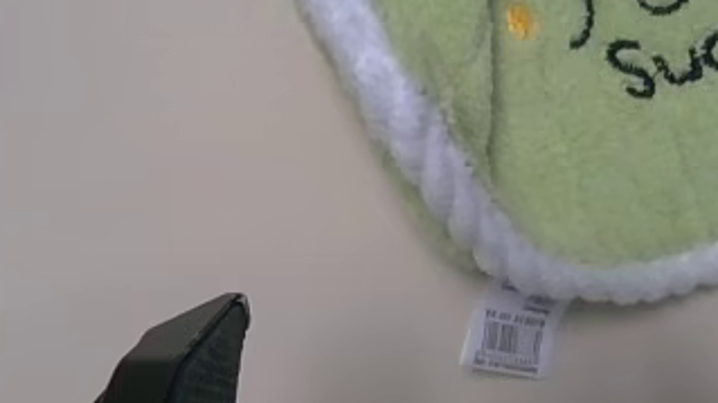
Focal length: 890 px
The small white label is approximately 2 cm in width.
